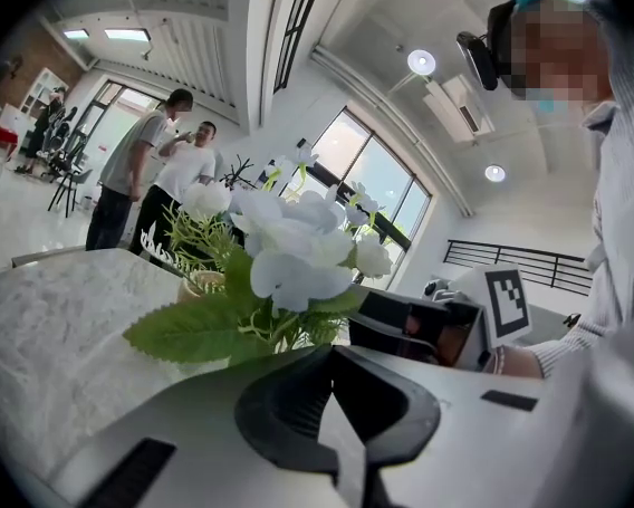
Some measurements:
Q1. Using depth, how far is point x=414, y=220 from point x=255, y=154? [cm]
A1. Close to 435 cm.

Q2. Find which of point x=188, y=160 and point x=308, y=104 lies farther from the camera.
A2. Point x=308, y=104, it's more distant.

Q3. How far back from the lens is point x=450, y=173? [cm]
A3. Roughly 387 cm.

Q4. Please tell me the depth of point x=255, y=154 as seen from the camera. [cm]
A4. It's about 275 cm away.

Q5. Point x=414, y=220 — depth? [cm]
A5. 439 cm from the camera.

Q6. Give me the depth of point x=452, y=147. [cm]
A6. Estimated at 353 cm.

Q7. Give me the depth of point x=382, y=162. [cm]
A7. I'd estimate 386 cm.

